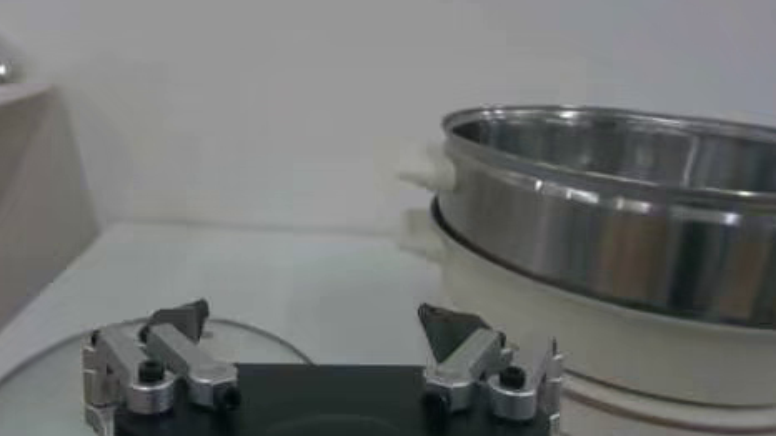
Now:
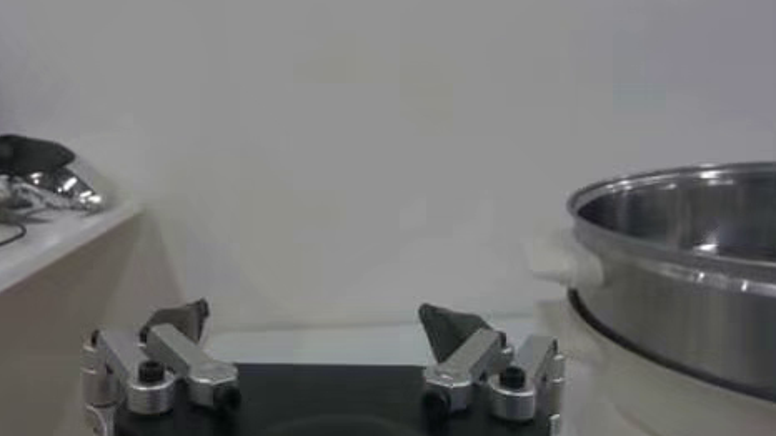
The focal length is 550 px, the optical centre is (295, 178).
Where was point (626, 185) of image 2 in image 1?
[500, 114]
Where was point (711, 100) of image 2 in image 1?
[603, 54]
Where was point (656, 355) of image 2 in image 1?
[482, 250]
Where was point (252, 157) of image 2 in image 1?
[168, 49]
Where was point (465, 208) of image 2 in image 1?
[369, 127]
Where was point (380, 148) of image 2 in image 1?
[296, 58]
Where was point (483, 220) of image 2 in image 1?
[384, 140]
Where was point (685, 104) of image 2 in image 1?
[580, 54]
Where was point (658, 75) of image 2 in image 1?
[562, 23]
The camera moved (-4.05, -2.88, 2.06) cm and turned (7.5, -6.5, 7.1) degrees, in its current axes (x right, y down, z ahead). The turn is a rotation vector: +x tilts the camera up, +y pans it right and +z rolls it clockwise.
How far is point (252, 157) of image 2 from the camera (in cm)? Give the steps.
Match in image 1: (168, 49)
Lens distortion: small
Corrected for the turn = (168, 49) rotated by (-7.5, 6.5, -7.1) degrees = (224, 137)
Disparity in x = 224 - 252 = -28 px
Pixels from centre = 224 - 295 = -71 px
Depth = (focal length × move right - pixels from centre × move ahead) / disparity = (550 × (-4.05) - (-71) × 2.06) / (-28) = (-2227.5 - (-146.26)) / (-28) = -2081.24 / (-28) = 74.3 cm
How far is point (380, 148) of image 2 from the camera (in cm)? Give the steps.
Match in image 1: (296, 58)
Lens distortion: small
Corrected for the turn = (296, 58) rotated by (-7.5, 6.5, -7.1) degrees = (348, 128)
Disparity in x = 348 - 380 = -32 px
Pixels from centre = 348 - 295 = 53 px
Depth = (focal length × move right - pixels from centre × move ahead) / disparity = (550 × (-4.05) - 53 × 2.06) / (-32) = (-2227.5 - 109.18) / (-32) = -2336.68 / (-32) = 73.0 cm
